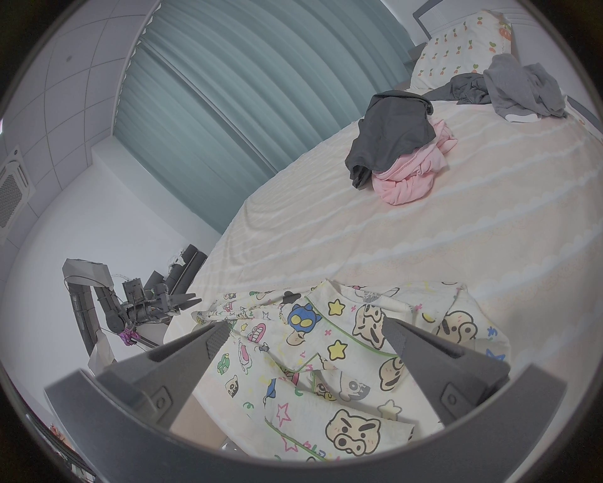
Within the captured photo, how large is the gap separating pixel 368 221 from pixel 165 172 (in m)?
2.738

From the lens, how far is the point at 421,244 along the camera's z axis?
0.181 m

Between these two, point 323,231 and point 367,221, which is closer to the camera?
point 367,221

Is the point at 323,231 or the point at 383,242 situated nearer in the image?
the point at 383,242

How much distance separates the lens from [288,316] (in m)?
0.202

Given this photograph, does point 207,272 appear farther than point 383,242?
Yes

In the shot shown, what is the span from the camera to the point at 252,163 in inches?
61.77

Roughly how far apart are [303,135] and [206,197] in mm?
1547

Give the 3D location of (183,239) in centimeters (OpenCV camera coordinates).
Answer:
(-179.9, -3.8, 215.6)

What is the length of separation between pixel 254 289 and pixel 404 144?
433 mm

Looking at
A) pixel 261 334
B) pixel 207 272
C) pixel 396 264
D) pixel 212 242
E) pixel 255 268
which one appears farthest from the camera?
pixel 212 242

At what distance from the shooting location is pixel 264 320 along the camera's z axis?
0.279 metres

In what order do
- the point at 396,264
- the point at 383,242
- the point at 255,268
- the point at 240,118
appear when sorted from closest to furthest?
the point at 396,264
the point at 383,242
the point at 255,268
the point at 240,118

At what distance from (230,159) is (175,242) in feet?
5.029

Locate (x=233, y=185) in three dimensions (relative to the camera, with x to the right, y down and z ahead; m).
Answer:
(-0.823, -0.675, 1.822)

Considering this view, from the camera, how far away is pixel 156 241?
1.880 metres

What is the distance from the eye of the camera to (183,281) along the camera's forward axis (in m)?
1.984

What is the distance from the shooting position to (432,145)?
8.06 inches

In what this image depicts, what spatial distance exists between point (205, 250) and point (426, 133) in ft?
9.112

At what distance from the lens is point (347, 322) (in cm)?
16.9

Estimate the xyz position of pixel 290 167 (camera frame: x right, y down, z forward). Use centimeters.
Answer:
(-8.4, -55.6, 115.7)

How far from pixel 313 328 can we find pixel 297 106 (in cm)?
155.0

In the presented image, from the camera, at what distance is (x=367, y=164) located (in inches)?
10.35
